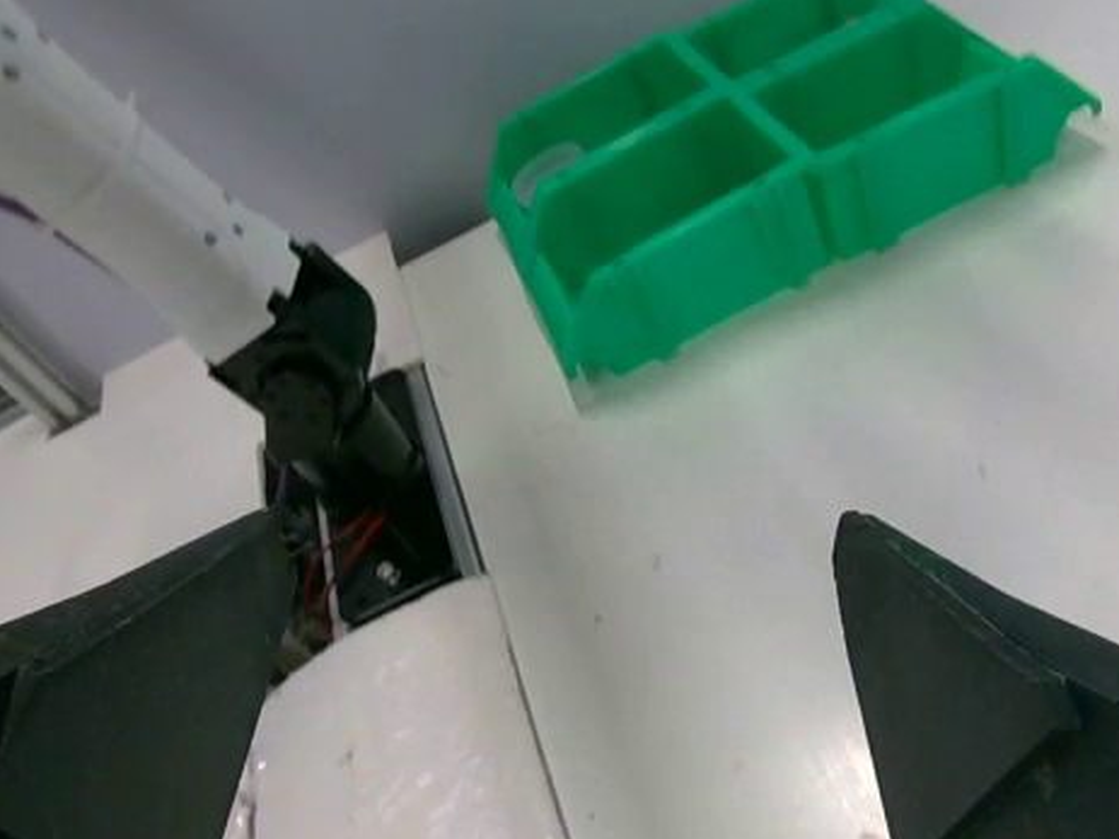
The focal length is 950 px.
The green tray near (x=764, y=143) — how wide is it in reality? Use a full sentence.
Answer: Width-wise, the green tray near (x=764, y=143) comes in at 0.336 m.
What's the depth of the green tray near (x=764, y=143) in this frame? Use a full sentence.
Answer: The green tray near (x=764, y=143) sits 0.562 m from the camera.
